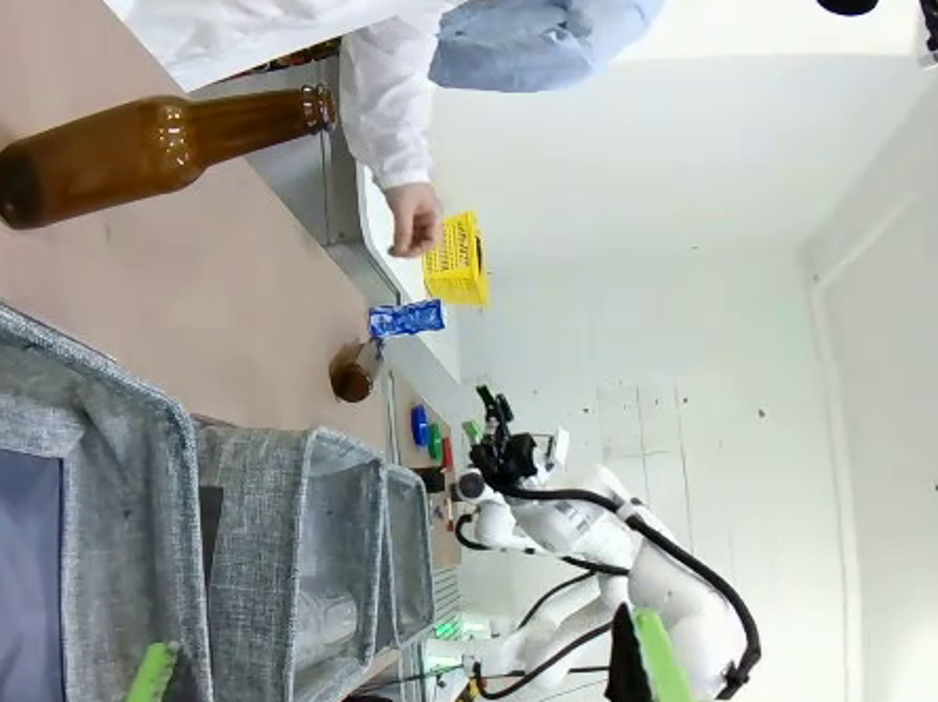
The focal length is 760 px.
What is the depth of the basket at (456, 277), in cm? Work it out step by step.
Actual span ≈ 28.9 cm
Edge pixels: (446, 219), (460, 305)
Span in pixels = √((460 − 446)² + (305 − 219)²) = 87 px
Distance from the camera = focal length × actual span / span in pixels = 760 × 28.9 / 87 = 252.5 cm
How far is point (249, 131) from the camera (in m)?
0.356
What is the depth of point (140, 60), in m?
0.547
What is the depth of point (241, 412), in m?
0.704
